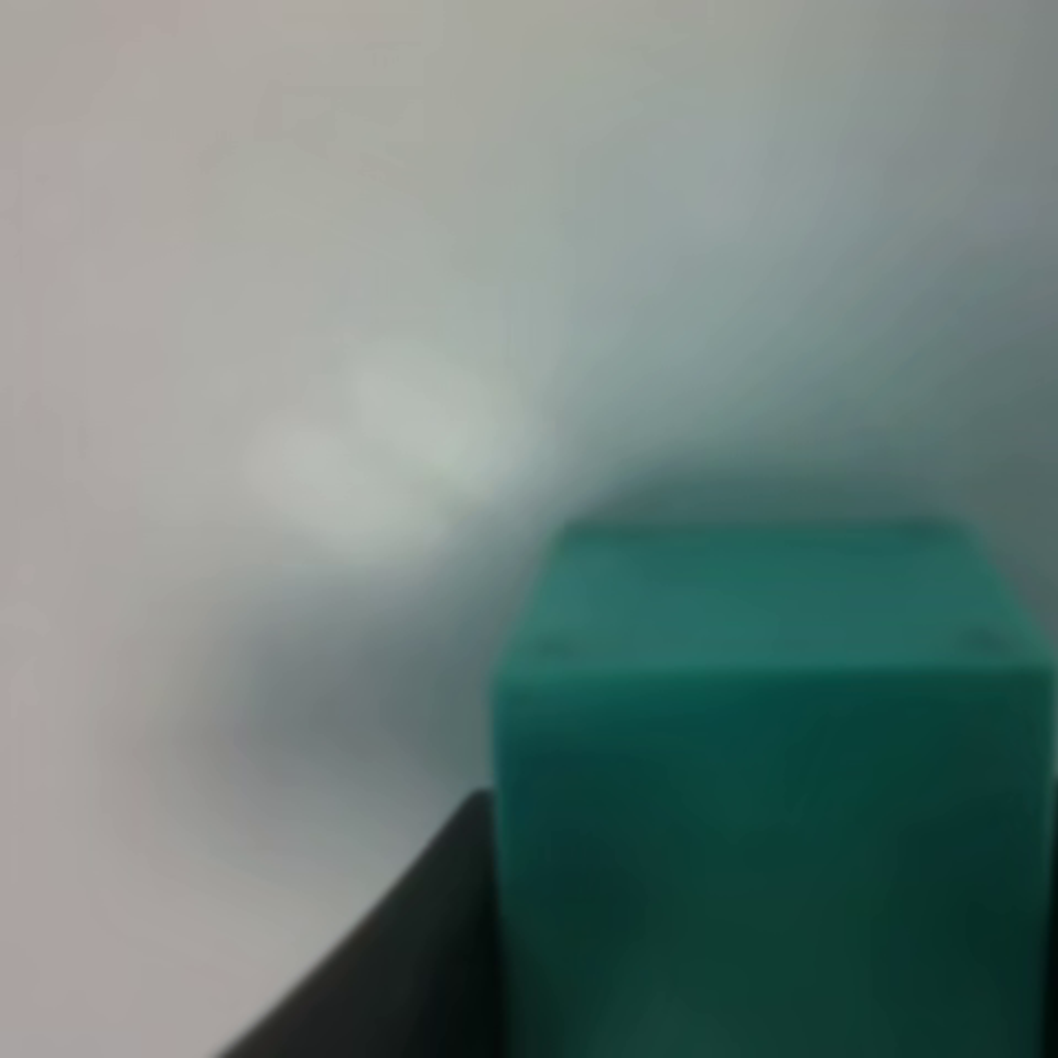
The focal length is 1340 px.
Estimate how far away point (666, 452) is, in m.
0.125
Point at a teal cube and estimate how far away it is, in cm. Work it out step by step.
Position in the image: (776, 732)
Endpoints: (499, 791), (1054, 791)
Size in the image = 1054 − 499 = 555 px
Real size ≈ 4.5 cm
Depth = focal length × real size / size in the image = 1340 × 4.5 / 555 = 10.9 cm
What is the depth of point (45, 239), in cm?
12.1
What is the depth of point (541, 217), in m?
0.120
